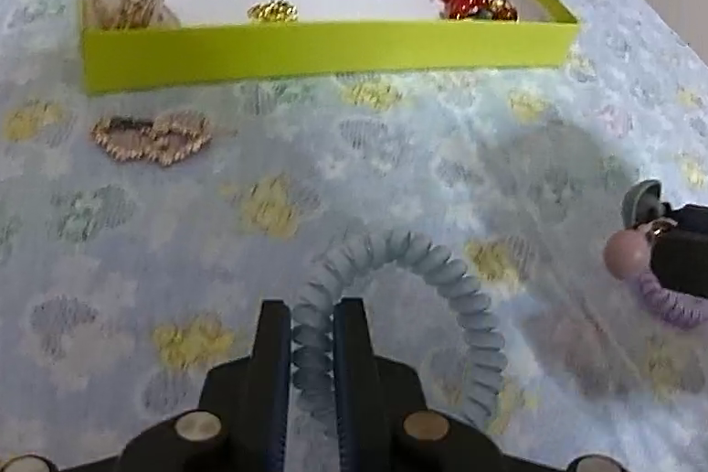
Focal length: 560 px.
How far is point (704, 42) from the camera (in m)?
1.081
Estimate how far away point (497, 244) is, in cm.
21.8
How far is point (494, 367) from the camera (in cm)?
12.3
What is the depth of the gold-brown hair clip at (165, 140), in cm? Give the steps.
True size ~ 4.8 cm
Opposite edges: (96, 144), (211, 138)
Apparent size = sqrt((211 - 96)**2 + (144 - 138)**2) = 115 px
Distance = focal length * true size / apparent size = 560 * 4.8 / 115 = 23.4 cm
